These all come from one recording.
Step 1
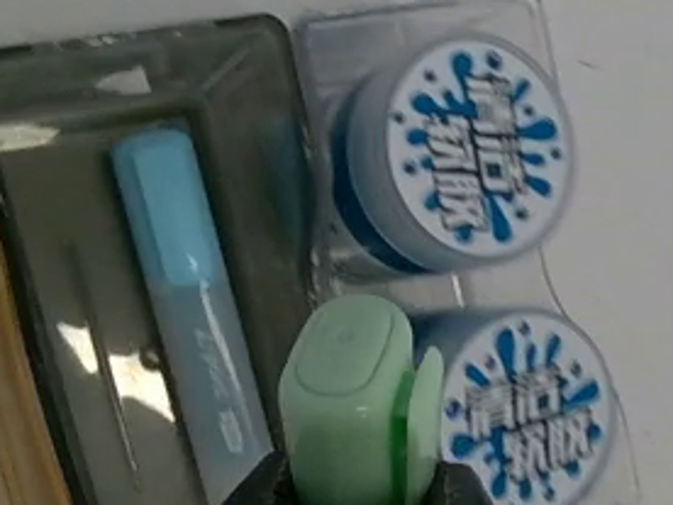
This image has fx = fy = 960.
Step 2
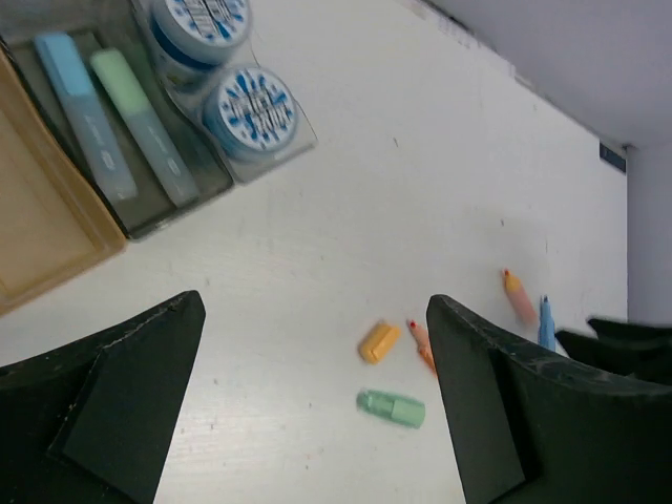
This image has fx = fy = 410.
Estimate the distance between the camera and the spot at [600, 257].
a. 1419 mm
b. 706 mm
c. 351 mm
b. 706 mm
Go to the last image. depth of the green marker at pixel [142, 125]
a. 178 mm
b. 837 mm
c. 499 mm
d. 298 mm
d. 298 mm
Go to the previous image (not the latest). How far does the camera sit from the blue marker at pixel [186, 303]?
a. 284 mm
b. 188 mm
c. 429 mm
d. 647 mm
a. 284 mm
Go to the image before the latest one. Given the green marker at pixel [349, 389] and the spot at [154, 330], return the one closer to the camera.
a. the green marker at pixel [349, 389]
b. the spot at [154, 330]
a. the green marker at pixel [349, 389]
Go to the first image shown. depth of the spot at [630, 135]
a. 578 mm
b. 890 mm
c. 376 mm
c. 376 mm
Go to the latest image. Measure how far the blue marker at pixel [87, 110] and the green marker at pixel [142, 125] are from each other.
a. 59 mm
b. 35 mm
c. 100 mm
b. 35 mm
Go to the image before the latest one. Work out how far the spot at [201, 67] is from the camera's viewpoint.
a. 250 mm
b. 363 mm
a. 250 mm
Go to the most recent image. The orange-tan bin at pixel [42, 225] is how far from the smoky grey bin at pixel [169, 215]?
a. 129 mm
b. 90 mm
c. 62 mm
b. 90 mm
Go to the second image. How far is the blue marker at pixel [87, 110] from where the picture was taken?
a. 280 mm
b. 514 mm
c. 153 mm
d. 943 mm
a. 280 mm
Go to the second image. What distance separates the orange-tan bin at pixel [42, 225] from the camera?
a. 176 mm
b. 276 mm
b. 276 mm
